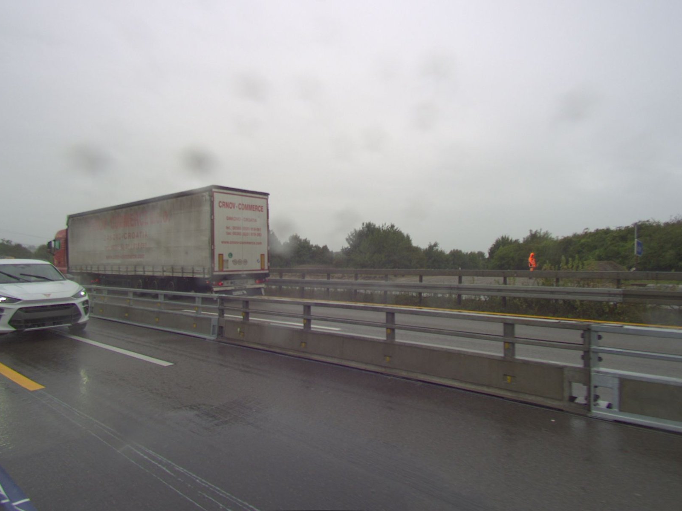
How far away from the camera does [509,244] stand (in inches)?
3004

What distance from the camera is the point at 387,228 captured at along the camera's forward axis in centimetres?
6719

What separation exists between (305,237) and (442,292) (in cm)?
511

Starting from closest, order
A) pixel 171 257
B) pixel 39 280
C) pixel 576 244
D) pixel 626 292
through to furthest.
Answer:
pixel 39 280, pixel 626 292, pixel 171 257, pixel 576 244

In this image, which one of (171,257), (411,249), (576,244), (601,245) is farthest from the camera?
(411,249)

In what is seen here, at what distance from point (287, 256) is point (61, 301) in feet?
22.8

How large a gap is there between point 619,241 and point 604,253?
1795 mm

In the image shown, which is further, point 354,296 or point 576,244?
point 576,244

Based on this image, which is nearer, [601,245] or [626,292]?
[626,292]

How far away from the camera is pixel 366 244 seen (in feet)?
218

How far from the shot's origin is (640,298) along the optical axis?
10141mm

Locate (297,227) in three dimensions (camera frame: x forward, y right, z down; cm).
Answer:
(1500, -155, -96)

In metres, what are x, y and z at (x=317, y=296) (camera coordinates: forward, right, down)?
(16.74, -0.93, 1.56)

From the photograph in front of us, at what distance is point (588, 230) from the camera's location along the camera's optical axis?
2041 inches

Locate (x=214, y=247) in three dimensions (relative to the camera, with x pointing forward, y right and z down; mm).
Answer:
(14016, -4224, -263)

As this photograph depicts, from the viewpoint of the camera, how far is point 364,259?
65013 mm

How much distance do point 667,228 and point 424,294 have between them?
37850mm

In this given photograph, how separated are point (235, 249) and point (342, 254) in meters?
59.9

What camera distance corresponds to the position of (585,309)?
10747 mm

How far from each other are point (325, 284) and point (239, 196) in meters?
4.79

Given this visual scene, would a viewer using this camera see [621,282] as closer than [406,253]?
Yes

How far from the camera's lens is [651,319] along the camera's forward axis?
32.4 feet

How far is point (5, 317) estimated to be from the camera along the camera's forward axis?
864 centimetres
